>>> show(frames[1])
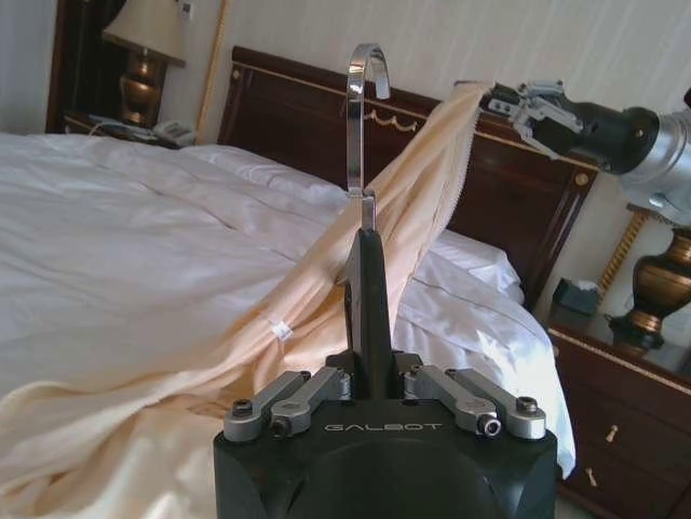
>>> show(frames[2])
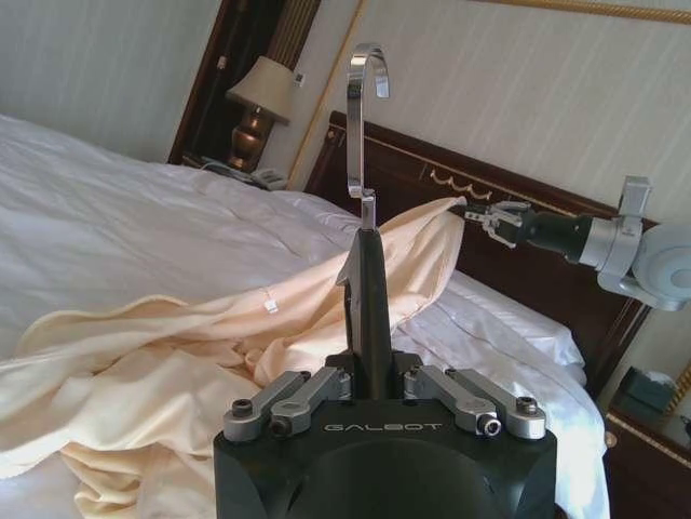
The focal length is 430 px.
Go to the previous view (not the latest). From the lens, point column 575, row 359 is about 1.34 metres away.
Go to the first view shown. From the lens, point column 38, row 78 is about 3.13 metres away.
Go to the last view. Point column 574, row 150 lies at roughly 1.88 metres from the camera.
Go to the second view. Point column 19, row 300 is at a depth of 0.51 metres.
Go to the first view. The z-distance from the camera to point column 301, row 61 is 2.24 metres.
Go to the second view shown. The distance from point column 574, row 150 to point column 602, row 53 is 0.43 metres.
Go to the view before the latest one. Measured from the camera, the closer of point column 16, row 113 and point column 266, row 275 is point column 266, row 275.
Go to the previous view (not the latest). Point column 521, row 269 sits 1.86 metres from the camera.
